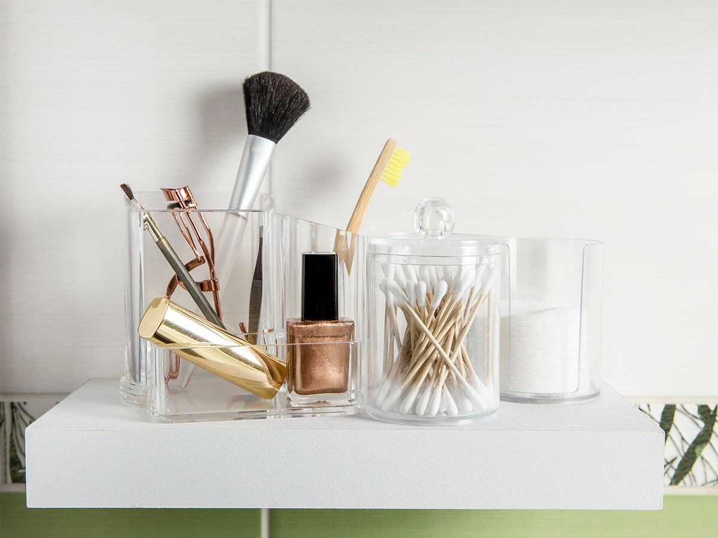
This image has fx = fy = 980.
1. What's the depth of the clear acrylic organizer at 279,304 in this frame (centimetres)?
I'd say 51.6cm.
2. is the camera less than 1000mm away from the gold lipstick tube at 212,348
Yep.
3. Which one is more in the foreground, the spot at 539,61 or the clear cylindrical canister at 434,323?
The clear cylindrical canister at 434,323, it seems.
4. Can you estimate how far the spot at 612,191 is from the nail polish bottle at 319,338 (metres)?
Looks like 0.203m.
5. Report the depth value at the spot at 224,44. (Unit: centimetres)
Approximately 55.6cm.
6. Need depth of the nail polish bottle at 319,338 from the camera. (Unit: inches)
18.7in.
